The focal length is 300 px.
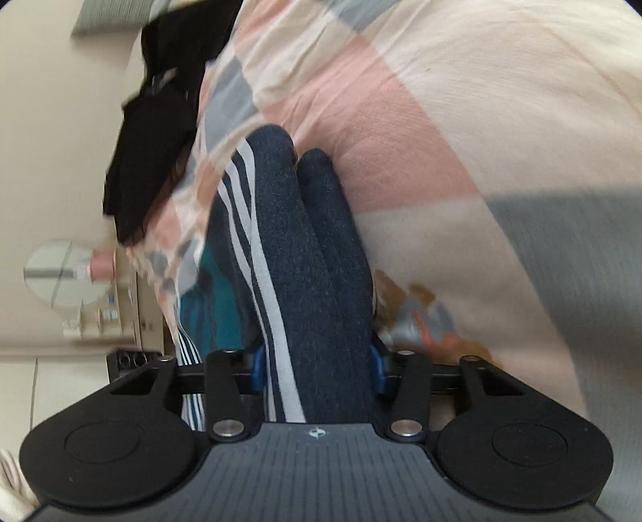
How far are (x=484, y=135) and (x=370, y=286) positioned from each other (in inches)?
3.09

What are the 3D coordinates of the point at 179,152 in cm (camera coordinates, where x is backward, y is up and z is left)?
(-49.7, 23.8, 28.0)

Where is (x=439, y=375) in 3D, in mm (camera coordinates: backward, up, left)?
(-84, -31, -35)

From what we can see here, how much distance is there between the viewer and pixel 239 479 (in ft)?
0.142

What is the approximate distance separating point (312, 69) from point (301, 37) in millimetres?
48

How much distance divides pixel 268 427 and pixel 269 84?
0.282 metres

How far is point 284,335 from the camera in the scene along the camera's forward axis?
0.312ft

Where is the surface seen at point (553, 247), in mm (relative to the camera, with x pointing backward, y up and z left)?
(-71, 8, -68)

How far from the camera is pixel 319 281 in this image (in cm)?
10.3

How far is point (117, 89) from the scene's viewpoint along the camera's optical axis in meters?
0.842

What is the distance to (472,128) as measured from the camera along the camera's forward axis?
3.54 inches

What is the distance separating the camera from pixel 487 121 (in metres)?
0.085

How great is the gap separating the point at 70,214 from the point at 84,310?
2.088ft

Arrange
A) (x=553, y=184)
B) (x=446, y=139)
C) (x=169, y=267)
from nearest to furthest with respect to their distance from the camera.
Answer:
(x=553, y=184) → (x=446, y=139) → (x=169, y=267)

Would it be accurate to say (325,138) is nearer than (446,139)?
No

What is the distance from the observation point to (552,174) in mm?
68

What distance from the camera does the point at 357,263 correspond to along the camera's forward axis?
13.2 cm

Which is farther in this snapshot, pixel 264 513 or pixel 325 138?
pixel 325 138

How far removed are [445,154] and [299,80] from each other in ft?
0.545

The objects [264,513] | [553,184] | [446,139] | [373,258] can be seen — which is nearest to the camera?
[264,513]

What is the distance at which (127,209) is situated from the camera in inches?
22.23

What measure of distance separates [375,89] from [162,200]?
0.570 m

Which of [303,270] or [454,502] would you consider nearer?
[454,502]
